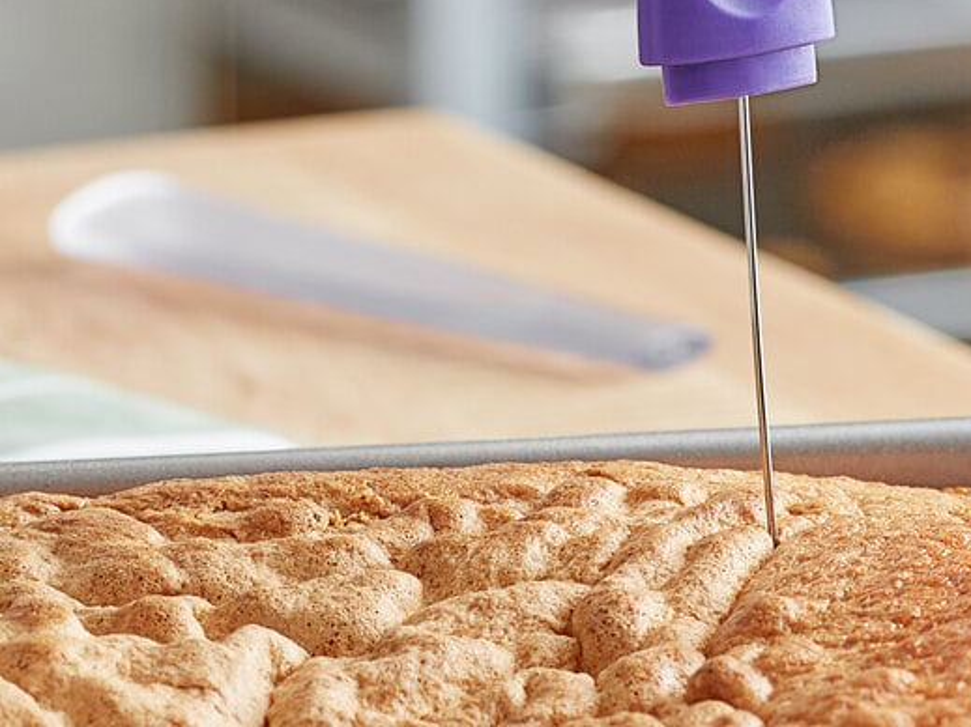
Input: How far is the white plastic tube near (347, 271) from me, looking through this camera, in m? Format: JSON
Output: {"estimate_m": 0.896}
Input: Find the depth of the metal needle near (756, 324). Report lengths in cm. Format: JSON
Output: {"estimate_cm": 54.0}
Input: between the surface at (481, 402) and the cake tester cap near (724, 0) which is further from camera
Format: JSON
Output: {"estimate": "surface at (481, 402)"}
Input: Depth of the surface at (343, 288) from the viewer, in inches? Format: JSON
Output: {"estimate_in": 34.8}
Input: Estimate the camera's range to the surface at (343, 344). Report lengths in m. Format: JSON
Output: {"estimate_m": 0.850}
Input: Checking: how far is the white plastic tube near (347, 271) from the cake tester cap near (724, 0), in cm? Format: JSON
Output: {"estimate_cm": 40.2}
